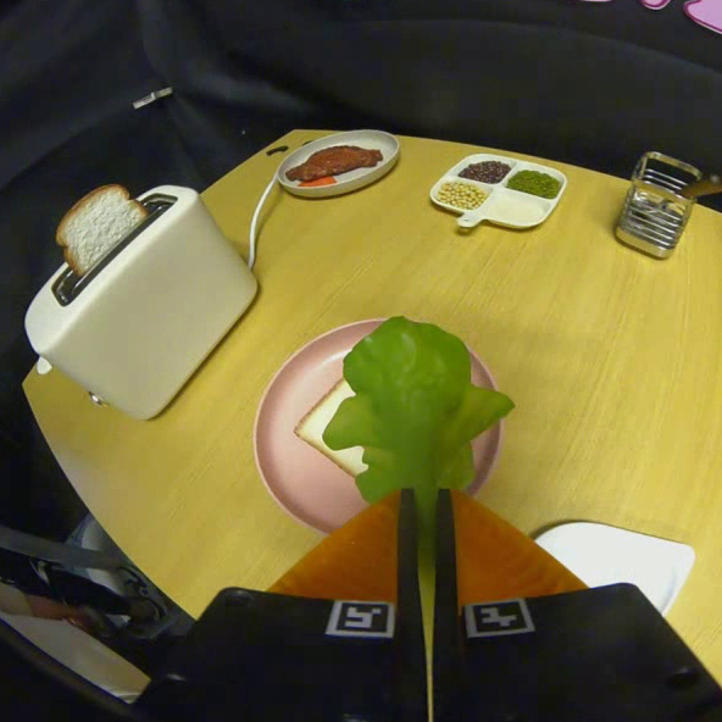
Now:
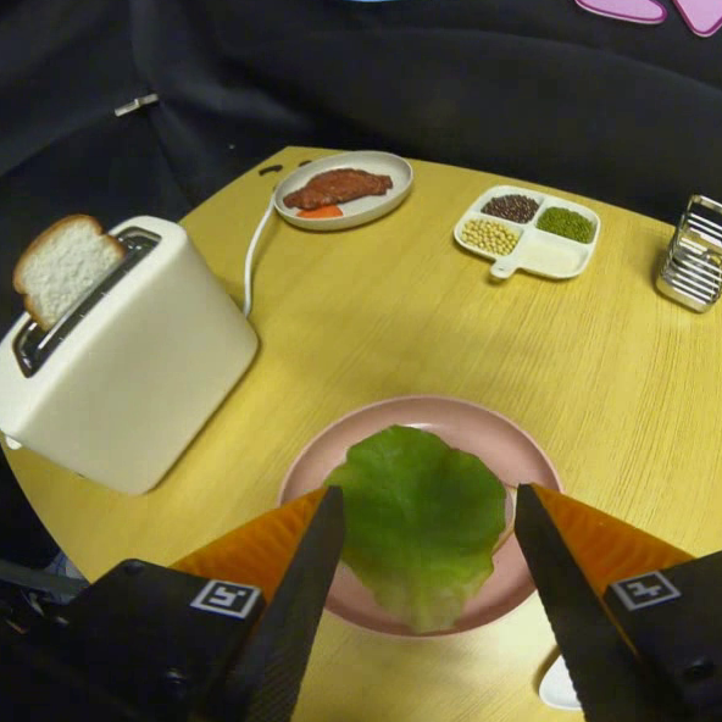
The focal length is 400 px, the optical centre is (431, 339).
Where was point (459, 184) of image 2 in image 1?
[440, 154]
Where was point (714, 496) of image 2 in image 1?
[667, 426]
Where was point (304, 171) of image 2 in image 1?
[305, 149]
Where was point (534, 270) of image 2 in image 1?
[499, 221]
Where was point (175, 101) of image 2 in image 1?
[188, 93]
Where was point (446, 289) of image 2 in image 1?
[420, 240]
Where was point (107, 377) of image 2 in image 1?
[129, 305]
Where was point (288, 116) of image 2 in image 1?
[292, 103]
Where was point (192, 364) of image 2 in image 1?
[199, 300]
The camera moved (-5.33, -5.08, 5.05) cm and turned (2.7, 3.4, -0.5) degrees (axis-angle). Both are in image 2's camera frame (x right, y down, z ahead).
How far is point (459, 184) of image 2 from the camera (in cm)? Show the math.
In image 1: (440, 154)
Lens distortion: too large to triangulate
Depth ≈ 53.2 cm
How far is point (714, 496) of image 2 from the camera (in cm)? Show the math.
In image 1: (667, 426)
Lens distortion: too large to triangulate
Depth ≈ 24.6 cm
